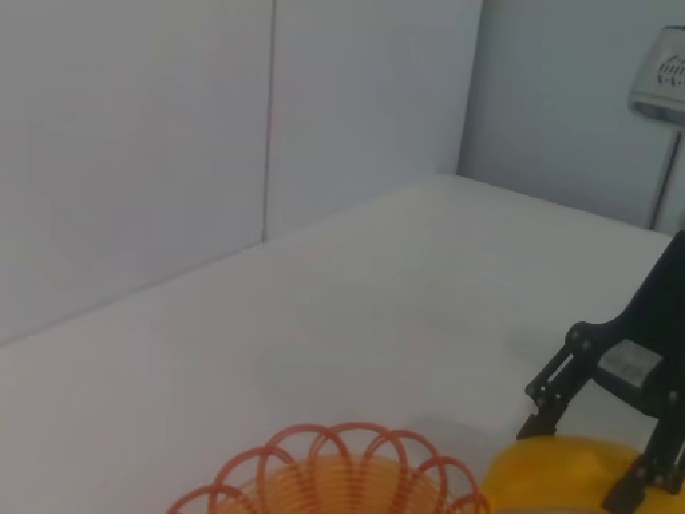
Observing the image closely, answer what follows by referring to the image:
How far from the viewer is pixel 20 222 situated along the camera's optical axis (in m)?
0.524

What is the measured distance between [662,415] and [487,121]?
0.632m

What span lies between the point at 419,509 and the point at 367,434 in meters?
0.097

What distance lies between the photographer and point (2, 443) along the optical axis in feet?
1.510

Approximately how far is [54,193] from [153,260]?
0.112 m

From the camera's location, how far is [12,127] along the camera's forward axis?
0.499 metres

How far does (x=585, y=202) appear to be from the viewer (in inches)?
37.44

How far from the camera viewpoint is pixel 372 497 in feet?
1.320

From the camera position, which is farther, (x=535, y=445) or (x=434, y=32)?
(x=434, y=32)

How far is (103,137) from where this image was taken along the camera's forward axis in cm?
55.4

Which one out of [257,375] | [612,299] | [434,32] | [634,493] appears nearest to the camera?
[634,493]

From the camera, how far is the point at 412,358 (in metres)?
0.583

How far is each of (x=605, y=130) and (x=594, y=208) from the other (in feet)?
0.298

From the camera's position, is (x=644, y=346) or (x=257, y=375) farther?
(x=257, y=375)

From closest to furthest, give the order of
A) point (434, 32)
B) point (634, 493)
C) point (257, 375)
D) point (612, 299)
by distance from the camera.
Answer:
point (634, 493)
point (257, 375)
point (612, 299)
point (434, 32)

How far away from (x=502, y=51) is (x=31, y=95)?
605 mm

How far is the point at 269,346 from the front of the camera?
1.911 ft

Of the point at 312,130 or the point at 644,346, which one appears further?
the point at 312,130

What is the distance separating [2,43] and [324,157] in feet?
1.130

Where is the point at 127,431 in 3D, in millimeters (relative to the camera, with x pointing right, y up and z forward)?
(-125, -102, 479)

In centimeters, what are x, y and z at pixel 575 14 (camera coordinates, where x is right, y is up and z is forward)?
(25.5, 26.5, 89.6)

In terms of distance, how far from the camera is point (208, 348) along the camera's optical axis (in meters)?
0.572

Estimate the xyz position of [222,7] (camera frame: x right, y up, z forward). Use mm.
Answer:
(-87, 182, 605)
